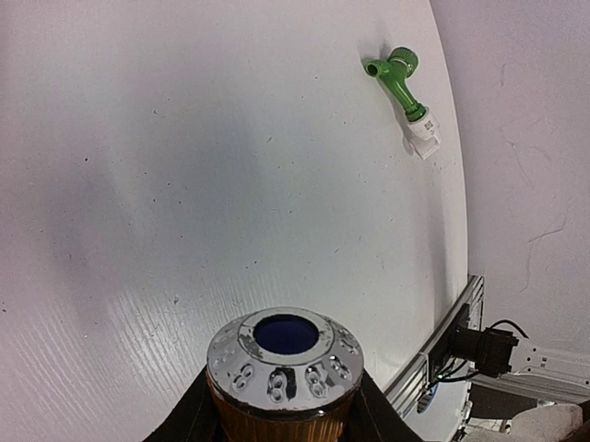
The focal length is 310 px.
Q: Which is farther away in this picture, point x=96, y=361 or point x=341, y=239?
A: I'd go with point x=341, y=239.
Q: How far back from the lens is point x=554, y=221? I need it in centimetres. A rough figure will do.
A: Roughly 48 centimetres.
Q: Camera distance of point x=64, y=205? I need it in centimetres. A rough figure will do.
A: Somewhere near 15 centimetres.
